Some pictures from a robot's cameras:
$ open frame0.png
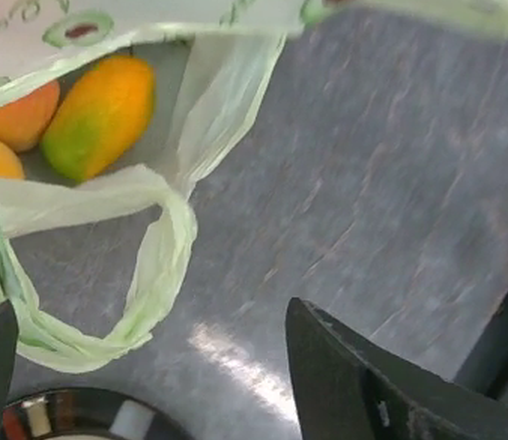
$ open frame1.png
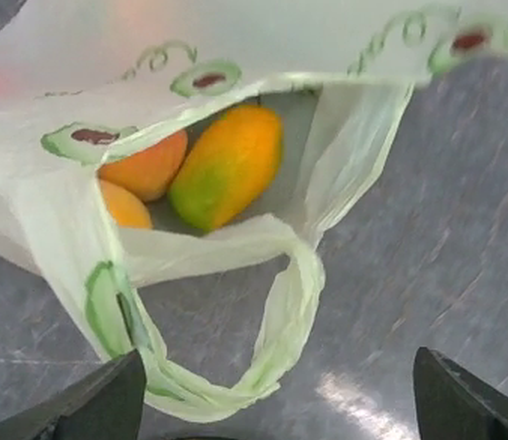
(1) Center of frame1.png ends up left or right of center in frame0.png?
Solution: Left.
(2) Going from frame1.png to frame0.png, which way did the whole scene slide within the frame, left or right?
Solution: Left.
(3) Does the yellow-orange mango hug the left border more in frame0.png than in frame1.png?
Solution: Yes.
